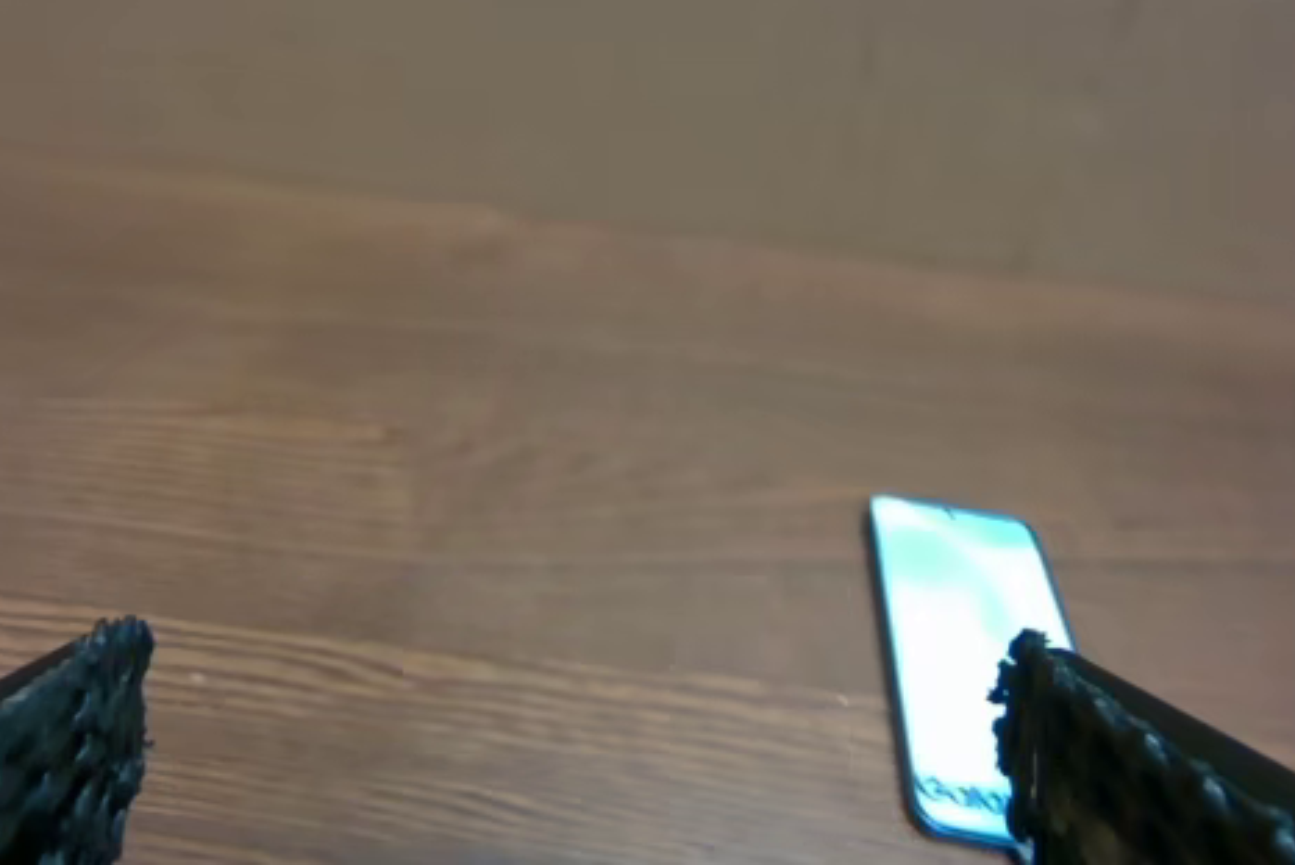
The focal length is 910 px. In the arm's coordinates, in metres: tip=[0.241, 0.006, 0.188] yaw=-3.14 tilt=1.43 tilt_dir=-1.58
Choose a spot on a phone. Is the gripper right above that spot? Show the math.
Phone: at (965, 588)
Where the gripper would land: below the image
Offset right in the image ~ 0.185 m
Offset up in the image ~ 0.200 m
Image right, in the arm's axes = (cos(yaw), sin(yaw)) = (cos(-3.14), sin(-3.14)) = (-1.000, -0.002)
Image up, in the arm's axes = (-sin(yaw), cos(yaw)) = (0.002, -1.000)
Move = offset right * image right + offset up * image up = 0.185 * (-1.000, -0.002) + 0.200 * (0.002, -1.000) = (-0.185, -0.200) m
New position = tip + move = (0.241, 0.006) + (-0.185, -0.200) = (0.056, -0.194) m
Distance to move = sqrt((-0.185)**2 + (-0.200)**2) = 0.272 m
Lined up (within 0.02 m)? 0.272 >= 0.02, so no
